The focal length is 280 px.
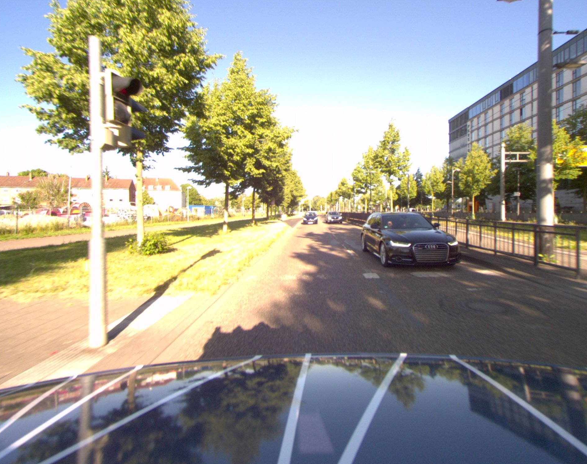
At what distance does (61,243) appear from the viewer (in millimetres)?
15725

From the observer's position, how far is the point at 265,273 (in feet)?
25.4

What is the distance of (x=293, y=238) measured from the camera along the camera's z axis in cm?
1702

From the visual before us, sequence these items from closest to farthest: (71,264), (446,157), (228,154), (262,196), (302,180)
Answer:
(71,264) → (228,154) → (262,196) → (446,157) → (302,180)

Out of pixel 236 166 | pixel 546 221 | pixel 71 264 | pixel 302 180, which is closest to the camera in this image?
pixel 546 221

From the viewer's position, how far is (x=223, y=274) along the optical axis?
715 cm

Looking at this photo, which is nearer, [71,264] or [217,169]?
[71,264]

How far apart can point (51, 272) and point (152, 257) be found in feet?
9.29

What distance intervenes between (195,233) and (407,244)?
17104 mm

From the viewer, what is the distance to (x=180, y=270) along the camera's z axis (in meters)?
7.98

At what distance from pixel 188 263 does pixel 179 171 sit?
10689 mm

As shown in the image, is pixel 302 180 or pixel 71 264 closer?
pixel 71 264

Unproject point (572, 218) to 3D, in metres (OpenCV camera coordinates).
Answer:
(18.89, -0.91, 17.94)

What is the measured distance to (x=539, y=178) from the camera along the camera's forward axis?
6.56 meters

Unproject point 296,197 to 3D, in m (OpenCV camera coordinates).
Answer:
(1.02, -9.58, 76.89)

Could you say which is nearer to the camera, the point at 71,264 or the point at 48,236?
the point at 71,264

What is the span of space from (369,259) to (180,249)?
28.9 feet

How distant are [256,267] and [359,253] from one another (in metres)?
4.09

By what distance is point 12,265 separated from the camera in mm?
9140

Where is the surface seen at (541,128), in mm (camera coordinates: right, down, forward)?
(6161, -2563, 6471)

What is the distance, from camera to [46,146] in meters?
8.84

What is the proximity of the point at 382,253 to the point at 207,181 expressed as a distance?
52.1ft

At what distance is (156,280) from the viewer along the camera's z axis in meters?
6.95
